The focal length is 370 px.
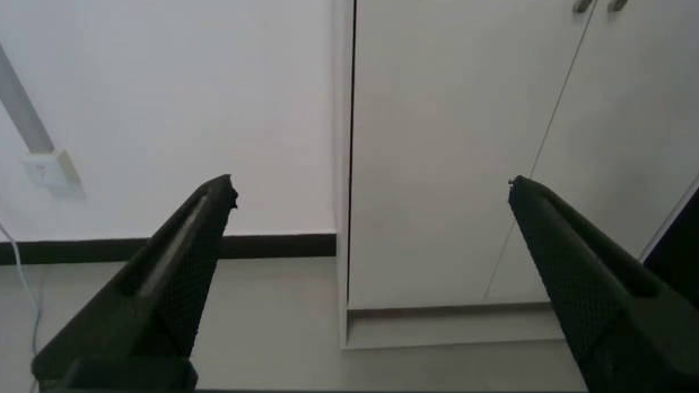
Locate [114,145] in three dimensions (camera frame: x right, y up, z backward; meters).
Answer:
(-0.458, 0.100, -0.709)

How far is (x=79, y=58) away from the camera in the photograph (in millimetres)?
621

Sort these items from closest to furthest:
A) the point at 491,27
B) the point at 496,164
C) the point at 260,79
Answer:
the point at 491,27
the point at 496,164
the point at 260,79

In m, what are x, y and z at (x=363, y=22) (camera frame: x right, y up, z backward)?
(0.013, 0.173, -0.365)

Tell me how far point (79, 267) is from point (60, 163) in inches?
11.07

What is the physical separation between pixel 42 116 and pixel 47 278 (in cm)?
38.9

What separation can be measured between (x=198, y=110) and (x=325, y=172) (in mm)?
270

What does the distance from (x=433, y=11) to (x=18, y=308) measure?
98.8cm

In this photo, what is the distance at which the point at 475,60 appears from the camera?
40.1 cm

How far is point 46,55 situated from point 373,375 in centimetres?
81.2

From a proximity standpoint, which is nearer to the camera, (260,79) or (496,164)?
(496,164)

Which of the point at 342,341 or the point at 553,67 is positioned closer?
the point at 553,67

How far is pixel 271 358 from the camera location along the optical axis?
2.339 ft

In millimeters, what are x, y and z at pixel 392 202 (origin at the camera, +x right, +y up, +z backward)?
(58, -8, -505)

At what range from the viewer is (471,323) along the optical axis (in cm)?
76.8

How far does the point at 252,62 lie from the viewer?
64.7cm

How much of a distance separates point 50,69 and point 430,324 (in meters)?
0.85

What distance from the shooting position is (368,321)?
76.0 centimetres

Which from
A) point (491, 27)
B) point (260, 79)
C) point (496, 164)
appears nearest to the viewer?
point (491, 27)

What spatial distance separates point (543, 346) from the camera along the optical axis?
2.500 feet

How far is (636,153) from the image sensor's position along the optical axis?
1.596 ft

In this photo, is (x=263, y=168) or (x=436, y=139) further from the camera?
(x=263, y=168)

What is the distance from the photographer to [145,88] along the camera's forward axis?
25.85 inches
